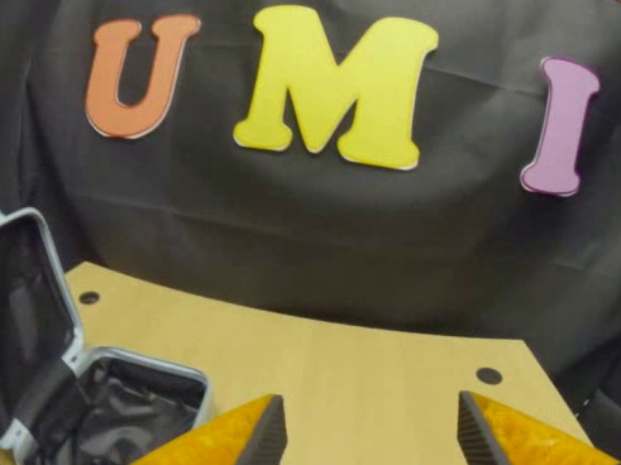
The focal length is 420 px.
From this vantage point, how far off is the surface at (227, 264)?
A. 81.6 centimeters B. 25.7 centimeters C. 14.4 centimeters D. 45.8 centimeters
A.

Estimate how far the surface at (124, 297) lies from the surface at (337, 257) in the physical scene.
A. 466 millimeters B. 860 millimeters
A.

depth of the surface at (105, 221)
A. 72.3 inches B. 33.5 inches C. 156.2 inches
B.

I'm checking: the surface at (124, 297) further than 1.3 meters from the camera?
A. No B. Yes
A.

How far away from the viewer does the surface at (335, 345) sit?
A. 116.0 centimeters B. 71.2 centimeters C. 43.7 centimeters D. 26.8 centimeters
B.

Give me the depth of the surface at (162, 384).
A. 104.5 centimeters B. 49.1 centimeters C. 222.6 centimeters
B.

